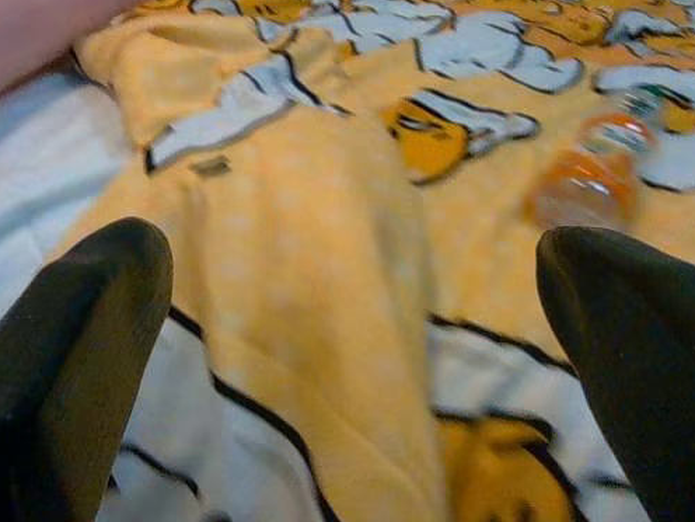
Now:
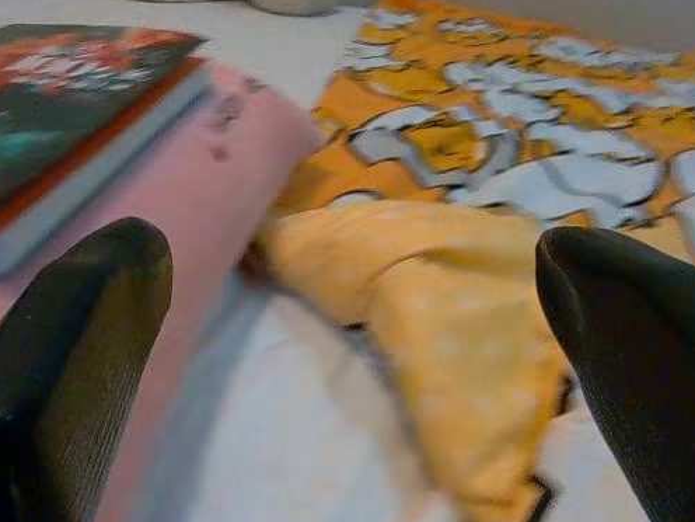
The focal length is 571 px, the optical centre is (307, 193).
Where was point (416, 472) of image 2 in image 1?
[122, 151]
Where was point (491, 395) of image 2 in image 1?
[167, 100]
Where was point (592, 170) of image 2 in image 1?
[386, 22]
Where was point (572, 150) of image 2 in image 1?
[381, 12]
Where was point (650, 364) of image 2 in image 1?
on the gripper
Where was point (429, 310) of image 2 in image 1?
[144, 59]
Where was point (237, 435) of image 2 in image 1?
[18, 140]
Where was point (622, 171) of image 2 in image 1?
[411, 22]
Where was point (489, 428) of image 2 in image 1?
[159, 115]
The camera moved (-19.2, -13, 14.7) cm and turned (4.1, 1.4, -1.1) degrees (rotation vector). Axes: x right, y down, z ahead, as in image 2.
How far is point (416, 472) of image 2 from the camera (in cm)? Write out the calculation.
In image 1: (122, 151)
Lens distortion: small
With the camera's turn undone = (122, 151) rotated by (-4.1, -1.4, 1.1) degrees = (107, 188)
Parallax in x = 107 - 416 = -309 px
Pixels from centre = 107 - 307 = -200 px
Depth = (focal length × move right - pixels from centre × move ahead) / parallax = (571 × (-19.2) - (-200) × 14.7) / (-309) = (-10963.2 - (-2940)) / (-309) = -8023.2 / (-309) = 26.0 cm
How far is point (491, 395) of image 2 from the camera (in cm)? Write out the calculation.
In image 1: (167, 100)
Lens distortion: small
With the camera's turn undone = (167, 100) rotated by (-4.1, -1.4, 1.1) degrees = (155, 138)
Parallax in x = 155 - 491 = -336 px
Pixels from centre = 155 - 307 = -152 px
Depth = (focal length × move right - pixels from centre × move ahead) / parallax = (571 × (-19.2) - (-152) × 14.7) / (-336) = (-10963.2 - (-2234.4)) / (-336) = -8728.8 / (-336) = 26.0 cm
